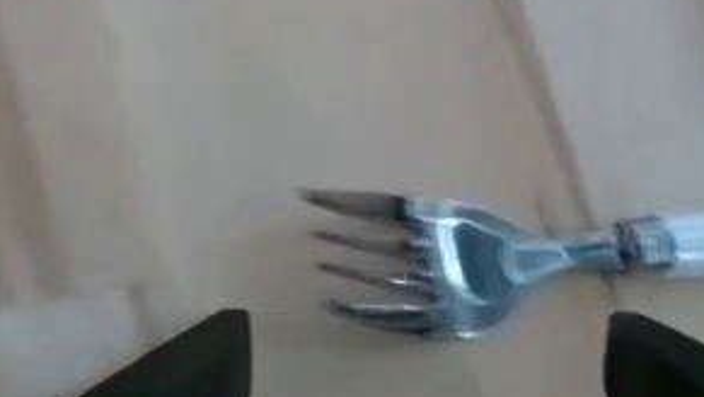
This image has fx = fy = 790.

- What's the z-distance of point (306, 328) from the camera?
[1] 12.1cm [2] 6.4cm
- 1
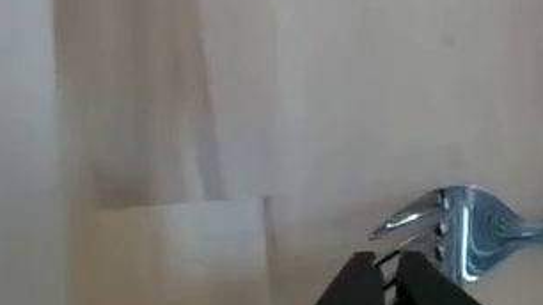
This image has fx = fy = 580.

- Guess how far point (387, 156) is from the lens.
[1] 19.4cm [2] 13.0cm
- 2
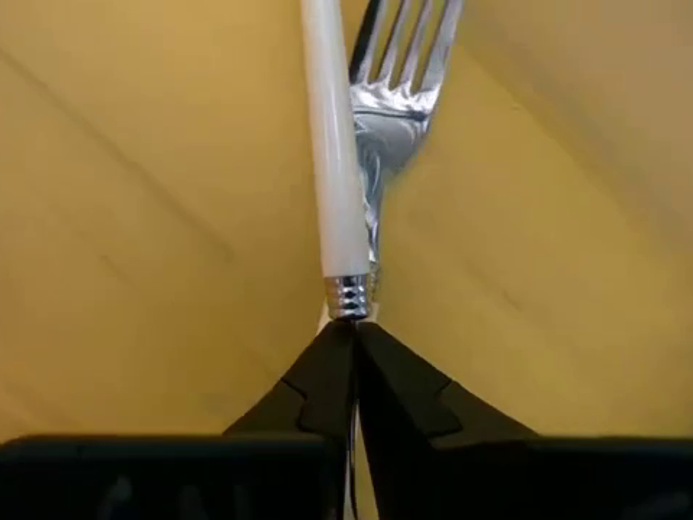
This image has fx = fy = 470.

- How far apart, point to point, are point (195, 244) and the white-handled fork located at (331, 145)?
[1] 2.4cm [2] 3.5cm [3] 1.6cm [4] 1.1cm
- 2
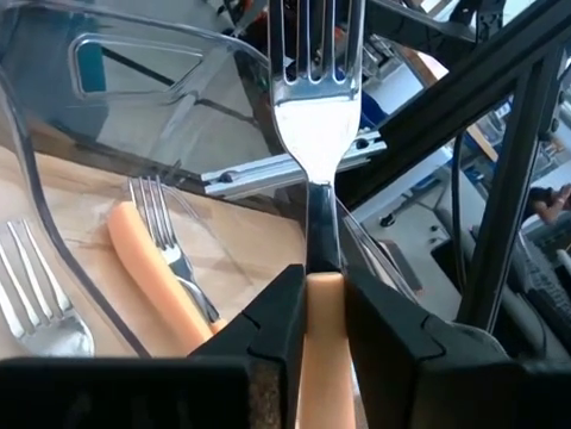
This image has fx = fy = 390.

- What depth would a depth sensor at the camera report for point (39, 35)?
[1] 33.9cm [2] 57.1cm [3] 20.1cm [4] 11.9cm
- 4
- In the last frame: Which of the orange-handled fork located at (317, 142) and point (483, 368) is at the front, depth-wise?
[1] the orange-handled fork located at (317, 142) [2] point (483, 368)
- 2
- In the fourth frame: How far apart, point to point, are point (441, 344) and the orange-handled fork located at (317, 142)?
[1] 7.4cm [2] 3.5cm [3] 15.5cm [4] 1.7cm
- 1
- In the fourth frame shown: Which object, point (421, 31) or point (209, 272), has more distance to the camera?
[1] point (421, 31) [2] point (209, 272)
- 1
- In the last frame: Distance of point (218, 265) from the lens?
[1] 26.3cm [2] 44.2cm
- 1
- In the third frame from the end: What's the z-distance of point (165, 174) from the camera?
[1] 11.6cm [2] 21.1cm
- 1
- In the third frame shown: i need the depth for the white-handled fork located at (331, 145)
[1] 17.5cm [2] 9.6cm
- 2
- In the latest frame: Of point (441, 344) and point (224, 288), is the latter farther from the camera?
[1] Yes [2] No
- 1
